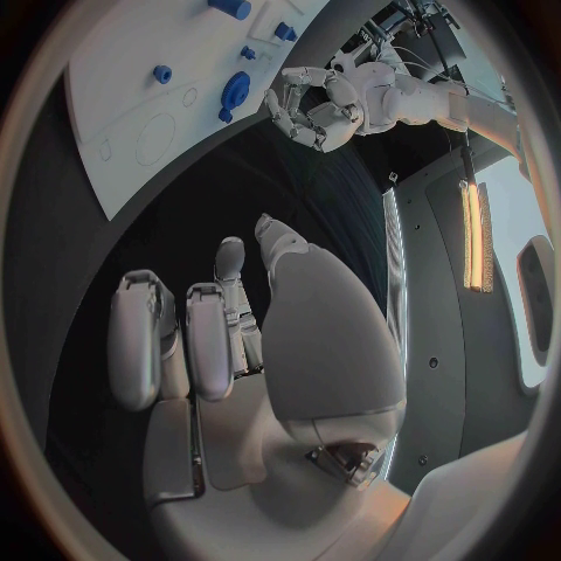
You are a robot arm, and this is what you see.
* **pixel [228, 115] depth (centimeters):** 24.5
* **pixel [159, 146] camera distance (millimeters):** 172
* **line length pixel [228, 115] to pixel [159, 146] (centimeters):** 15.2
